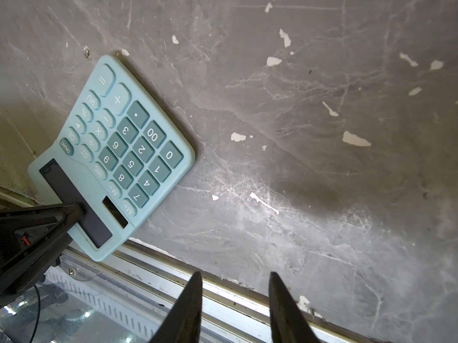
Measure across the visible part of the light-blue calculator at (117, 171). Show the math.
Real size ≈ 12.4 cm
Edges: (65, 122), (156, 207)
Apparent size = √((156 − 65)² + (207 − 122)²) = 125 px
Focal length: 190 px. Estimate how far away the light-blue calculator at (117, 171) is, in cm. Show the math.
Distance from the camera = focal length × real size ÷ apparent size = 190 × 12.4 ÷ 125 = 18.8 cm
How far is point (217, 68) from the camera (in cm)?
14.8
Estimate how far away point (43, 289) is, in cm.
34.3
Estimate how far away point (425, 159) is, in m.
0.12
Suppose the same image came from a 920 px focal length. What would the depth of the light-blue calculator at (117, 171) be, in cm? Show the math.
Distance from the camera = focal length × real size ÷ apparent size = 920 × 12.4 ÷ 125 = 91.3 cm
